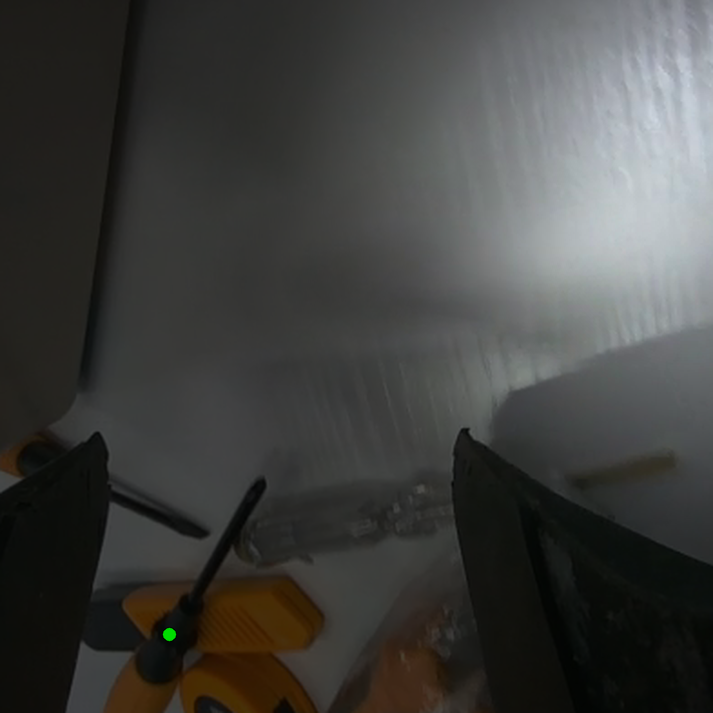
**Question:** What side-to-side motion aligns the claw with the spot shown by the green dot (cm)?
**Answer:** Roughly 4 cm left.

